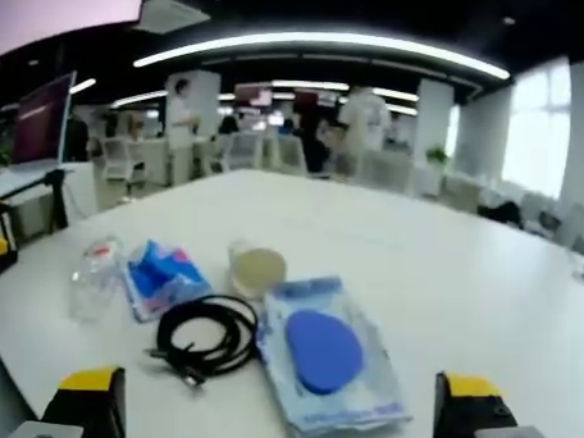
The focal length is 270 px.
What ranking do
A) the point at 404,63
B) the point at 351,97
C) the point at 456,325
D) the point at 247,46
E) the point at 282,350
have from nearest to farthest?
the point at 282,350
the point at 456,325
the point at 351,97
the point at 404,63
the point at 247,46

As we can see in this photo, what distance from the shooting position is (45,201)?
4.150ft

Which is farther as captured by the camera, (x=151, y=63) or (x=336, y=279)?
(x=151, y=63)

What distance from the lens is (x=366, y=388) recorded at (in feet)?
0.664

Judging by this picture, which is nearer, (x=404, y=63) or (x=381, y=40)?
(x=381, y=40)

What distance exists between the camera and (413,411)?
0.183 m

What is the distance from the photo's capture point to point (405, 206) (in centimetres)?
90.4

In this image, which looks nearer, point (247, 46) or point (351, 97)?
point (351, 97)

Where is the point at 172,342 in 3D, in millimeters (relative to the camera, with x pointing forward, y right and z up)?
(230, -119, -120)

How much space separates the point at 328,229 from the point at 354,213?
18.3 cm

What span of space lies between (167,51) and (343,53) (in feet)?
10.768

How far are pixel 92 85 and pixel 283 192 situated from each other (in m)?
6.086

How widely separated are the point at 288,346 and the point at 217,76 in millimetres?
6241

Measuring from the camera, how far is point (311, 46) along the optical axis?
14.941ft

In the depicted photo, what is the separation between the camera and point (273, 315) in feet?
0.950

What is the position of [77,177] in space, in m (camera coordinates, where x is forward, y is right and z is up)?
(1.505, -1.537, 0.363)

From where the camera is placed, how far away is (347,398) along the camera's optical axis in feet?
0.629

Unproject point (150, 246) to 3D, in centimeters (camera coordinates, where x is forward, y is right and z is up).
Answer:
(36.7, -21.2, -3.7)

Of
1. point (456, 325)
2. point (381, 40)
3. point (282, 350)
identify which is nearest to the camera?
point (282, 350)

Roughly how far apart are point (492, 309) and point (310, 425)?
38.2 cm

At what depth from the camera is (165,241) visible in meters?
0.474

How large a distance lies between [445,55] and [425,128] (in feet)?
6.882

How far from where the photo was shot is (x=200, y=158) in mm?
3447
